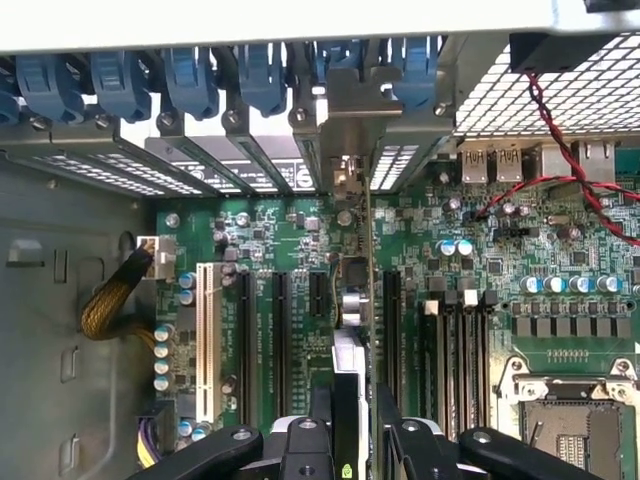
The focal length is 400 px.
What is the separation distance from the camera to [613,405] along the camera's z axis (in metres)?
0.209

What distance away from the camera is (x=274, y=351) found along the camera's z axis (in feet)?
0.730

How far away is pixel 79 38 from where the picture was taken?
0.077 meters

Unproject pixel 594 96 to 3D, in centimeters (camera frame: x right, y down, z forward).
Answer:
(10.0, -5.4, 14.1)

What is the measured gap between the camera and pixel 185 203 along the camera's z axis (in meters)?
0.231

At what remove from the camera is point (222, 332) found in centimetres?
22.5

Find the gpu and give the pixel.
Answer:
(351, 330)

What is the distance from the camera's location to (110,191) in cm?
19.9

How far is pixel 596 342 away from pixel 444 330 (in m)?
0.084

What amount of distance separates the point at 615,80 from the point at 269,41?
0.392ft

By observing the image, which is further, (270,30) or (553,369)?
(553,369)

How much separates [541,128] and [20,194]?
215 mm

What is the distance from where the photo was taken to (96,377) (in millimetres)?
187

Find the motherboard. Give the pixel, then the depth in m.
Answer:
[480, 259], 0.219 m

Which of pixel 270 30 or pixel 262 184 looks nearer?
pixel 270 30

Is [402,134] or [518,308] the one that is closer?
[402,134]

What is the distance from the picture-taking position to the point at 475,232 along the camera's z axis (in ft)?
0.721

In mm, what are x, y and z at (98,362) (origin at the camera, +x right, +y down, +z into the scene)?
(-107, 57, 188)

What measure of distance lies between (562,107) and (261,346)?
7.25 inches
